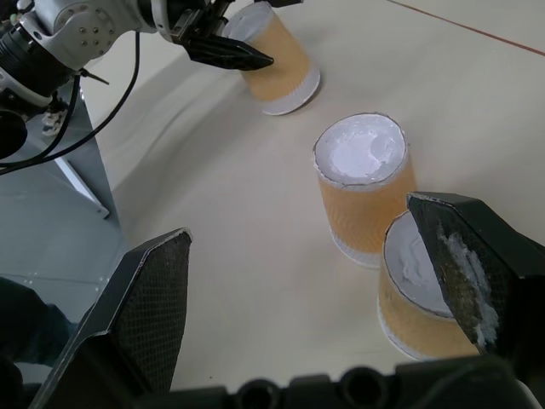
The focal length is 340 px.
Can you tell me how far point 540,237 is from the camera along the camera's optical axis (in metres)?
0.208

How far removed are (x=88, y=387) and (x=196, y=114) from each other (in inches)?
14.84

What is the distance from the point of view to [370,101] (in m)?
0.317

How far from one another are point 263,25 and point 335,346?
0.868 ft

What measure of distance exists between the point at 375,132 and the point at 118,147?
1.100 feet

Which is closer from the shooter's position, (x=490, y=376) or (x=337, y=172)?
(x=490, y=376)

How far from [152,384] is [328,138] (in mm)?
159

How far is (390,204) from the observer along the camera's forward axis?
18.3cm

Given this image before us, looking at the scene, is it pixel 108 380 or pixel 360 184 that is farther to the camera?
pixel 360 184

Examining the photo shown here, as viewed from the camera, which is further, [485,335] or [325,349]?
[325,349]

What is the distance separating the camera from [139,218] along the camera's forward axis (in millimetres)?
336

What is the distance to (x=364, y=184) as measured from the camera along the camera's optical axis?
0.173 metres

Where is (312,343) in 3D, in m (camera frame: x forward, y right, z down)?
(0.215, 0.029, 0.090)

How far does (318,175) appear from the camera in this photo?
0.639ft

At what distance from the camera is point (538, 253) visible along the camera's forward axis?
0.061 m

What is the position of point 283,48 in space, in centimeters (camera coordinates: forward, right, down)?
(30.6, 1.4, -14.3)

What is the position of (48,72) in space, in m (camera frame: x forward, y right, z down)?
(0.299, -0.198, -0.120)

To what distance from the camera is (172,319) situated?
8.0cm

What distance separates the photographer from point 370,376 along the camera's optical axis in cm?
4.8

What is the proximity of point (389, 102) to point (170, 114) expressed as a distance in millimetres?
260

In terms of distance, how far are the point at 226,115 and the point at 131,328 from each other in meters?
0.344

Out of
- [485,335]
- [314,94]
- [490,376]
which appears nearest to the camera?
[490,376]

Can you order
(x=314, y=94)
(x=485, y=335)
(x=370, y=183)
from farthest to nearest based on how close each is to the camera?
(x=314, y=94), (x=370, y=183), (x=485, y=335)
